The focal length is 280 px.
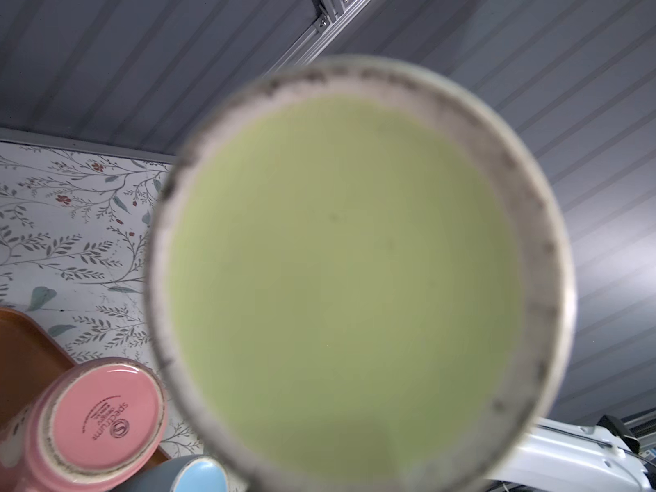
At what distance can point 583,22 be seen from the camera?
1.493 ft

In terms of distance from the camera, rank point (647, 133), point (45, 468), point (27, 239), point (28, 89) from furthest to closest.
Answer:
1. point (647, 133)
2. point (28, 89)
3. point (27, 239)
4. point (45, 468)

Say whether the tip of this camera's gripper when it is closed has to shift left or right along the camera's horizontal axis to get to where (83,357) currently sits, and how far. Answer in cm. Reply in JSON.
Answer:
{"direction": "left", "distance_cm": 27.5}

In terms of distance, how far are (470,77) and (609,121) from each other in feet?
0.850

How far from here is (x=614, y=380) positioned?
530 millimetres

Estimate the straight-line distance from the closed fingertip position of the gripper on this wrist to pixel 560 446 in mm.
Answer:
308

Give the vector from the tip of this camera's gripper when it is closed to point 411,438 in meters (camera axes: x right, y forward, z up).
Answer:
(0.025, 0.007, -0.016)

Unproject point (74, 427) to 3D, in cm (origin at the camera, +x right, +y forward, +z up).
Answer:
(-17.1, 20.0, -11.5)

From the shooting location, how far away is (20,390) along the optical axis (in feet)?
0.900

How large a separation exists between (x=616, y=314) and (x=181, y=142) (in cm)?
98.4

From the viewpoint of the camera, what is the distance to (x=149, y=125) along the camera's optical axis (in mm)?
557

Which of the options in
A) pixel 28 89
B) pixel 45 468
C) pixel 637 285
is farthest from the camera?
pixel 637 285

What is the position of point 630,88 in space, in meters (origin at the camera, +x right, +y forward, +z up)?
(0.534, 0.449, 0.260)

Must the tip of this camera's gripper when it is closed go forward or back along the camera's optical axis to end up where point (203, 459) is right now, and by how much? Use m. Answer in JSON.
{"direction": "forward", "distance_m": 0.165}

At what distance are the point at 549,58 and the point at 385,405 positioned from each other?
0.660m

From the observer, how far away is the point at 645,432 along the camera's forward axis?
1.667 ft

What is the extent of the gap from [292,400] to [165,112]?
2.000 feet

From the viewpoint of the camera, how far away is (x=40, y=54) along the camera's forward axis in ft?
1.200

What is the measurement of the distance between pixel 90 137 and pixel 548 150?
833 millimetres

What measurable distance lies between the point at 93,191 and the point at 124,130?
0.494ft

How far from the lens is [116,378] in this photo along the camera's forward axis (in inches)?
9.11

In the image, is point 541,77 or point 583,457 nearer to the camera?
point 583,457

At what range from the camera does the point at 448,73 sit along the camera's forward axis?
53.6 cm

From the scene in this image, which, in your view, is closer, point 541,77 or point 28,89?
point 28,89

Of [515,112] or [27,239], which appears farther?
[515,112]

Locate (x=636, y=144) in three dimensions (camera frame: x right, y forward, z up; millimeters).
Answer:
(558, 459, 171)

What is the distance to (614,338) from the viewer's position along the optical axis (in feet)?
1.699
